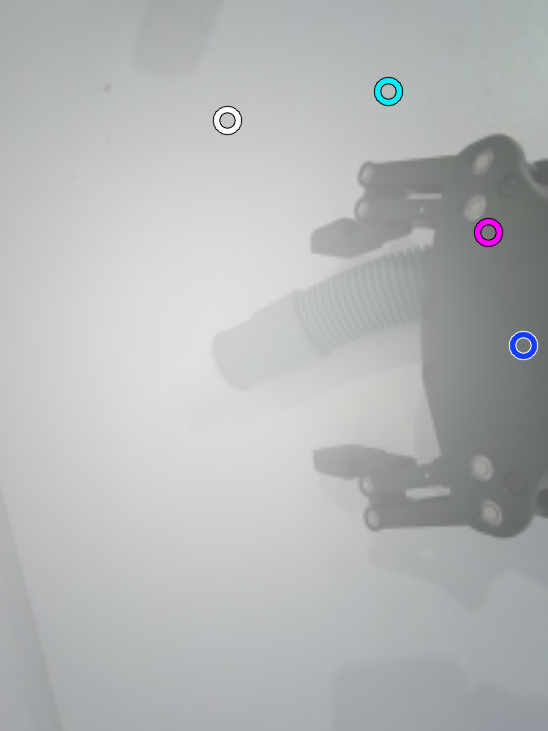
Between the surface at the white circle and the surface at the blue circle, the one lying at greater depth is the surface at the white circle.
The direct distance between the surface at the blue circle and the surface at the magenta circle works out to 2.6 cm.
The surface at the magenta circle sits 9.5 cm from the camera.
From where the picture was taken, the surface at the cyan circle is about 17.3 cm away.
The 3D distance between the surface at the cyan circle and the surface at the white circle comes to 7.5 cm.
